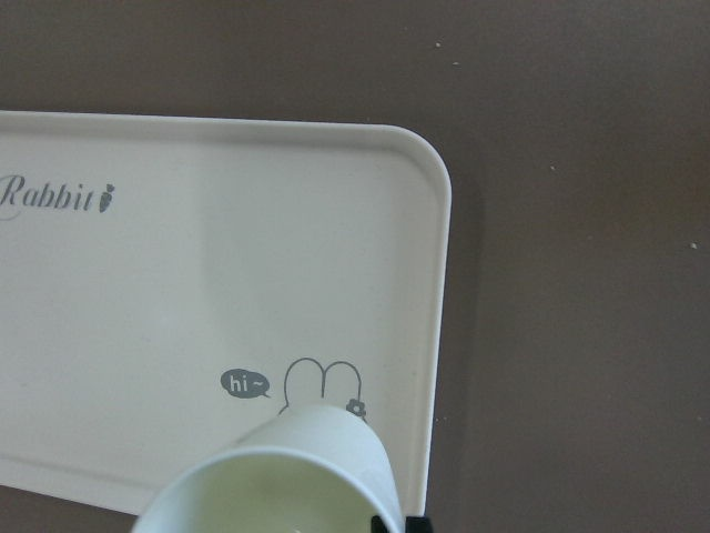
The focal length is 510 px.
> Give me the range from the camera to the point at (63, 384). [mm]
Looking through the camera, the point at (63, 384) is about 306 mm away.
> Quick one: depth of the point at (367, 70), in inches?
Along the camera's viewing axis, the point at (367, 70) is 10.3 in out.
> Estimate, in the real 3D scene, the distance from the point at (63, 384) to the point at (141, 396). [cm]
The distance separating the point at (63, 384) and the point at (141, 396) is roughly 5.2 cm.
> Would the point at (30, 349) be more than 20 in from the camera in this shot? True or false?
False.
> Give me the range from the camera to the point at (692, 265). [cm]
The range from the camera to the point at (692, 265) is 23.7 cm.
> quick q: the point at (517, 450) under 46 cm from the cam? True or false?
True.
